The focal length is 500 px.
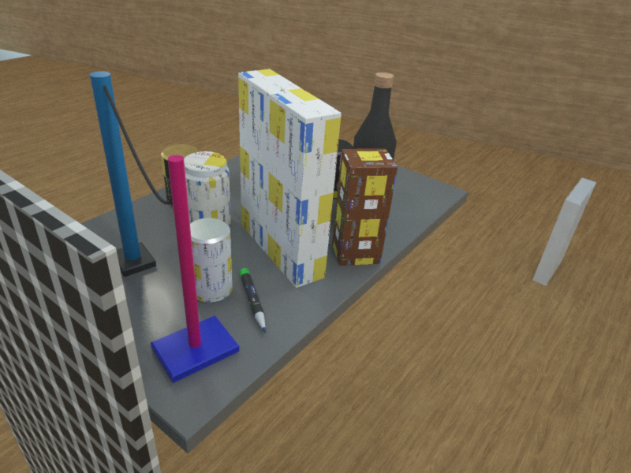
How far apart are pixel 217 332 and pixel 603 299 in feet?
7.158

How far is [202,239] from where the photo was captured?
72.0 cm

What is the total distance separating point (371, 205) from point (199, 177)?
11.85 inches

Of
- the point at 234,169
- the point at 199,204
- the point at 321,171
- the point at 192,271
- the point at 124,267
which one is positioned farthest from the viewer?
the point at 234,169

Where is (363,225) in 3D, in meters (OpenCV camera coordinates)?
(0.081, -0.019, 0.844)

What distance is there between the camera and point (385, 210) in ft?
2.735

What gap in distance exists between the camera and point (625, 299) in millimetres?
2322

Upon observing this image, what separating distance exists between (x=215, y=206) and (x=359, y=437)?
1.079m

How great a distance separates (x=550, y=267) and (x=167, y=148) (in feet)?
6.361

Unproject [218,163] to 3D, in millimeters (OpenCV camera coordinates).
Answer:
(-171, -129, 886)

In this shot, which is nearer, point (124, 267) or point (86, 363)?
point (86, 363)

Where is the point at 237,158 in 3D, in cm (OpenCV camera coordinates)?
(-18.9, -18.7, 120.5)

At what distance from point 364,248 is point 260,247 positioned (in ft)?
0.626

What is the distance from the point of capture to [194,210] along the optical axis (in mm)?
907

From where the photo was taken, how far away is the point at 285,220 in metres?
0.798

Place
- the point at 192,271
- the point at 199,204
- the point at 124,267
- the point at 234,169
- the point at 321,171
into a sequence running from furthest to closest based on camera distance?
1. the point at 234,169
2. the point at 199,204
3. the point at 124,267
4. the point at 321,171
5. the point at 192,271

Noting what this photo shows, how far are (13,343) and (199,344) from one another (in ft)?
0.781

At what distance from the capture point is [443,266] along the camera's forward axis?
2.438 meters

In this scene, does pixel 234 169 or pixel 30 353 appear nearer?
pixel 30 353

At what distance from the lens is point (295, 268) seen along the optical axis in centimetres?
81.2

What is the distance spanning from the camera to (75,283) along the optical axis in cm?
41.1

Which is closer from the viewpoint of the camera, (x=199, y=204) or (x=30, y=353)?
(x=30, y=353)

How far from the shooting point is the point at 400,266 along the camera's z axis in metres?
2.421
